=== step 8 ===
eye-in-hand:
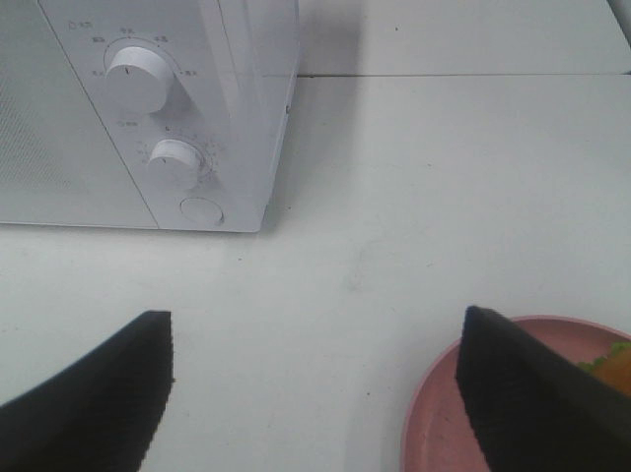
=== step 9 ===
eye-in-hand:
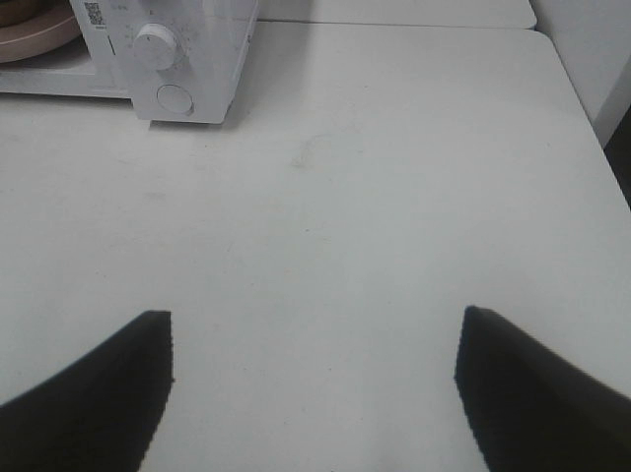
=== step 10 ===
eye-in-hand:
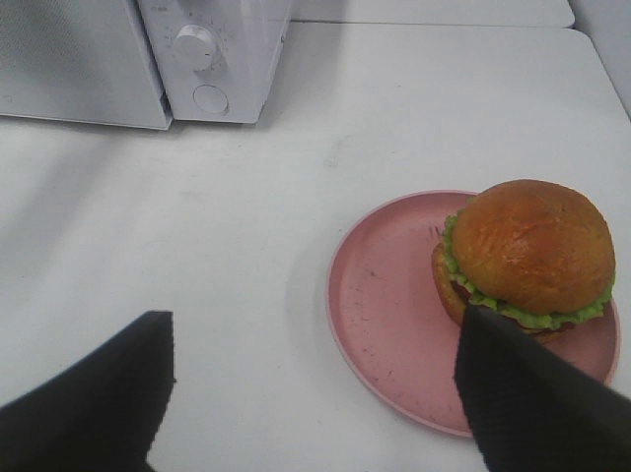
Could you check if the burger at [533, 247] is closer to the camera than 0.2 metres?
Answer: no
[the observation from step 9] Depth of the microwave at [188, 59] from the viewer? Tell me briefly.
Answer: 0.461 metres from the camera.
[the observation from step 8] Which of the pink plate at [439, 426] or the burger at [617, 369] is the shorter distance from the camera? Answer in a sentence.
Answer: It's the burger.
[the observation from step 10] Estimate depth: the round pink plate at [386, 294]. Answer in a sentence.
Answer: That's 0.398 metres.
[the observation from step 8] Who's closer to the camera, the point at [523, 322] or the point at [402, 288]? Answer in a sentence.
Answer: The point at [523, 322] is closer to the camera.
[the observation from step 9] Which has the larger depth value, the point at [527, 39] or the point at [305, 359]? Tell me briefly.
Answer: Farther: the point at [527, 39]
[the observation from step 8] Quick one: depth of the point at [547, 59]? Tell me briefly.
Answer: Approximately 0.566 metres.
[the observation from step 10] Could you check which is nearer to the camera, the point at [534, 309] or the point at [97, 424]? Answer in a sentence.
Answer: The point at [97, 424] is closer to the camera.
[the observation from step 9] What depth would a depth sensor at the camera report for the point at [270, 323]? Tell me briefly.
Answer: About 0.388 metres.
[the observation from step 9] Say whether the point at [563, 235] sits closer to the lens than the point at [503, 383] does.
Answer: no
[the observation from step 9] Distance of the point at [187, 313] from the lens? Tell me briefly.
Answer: Close to 0.395 metres.
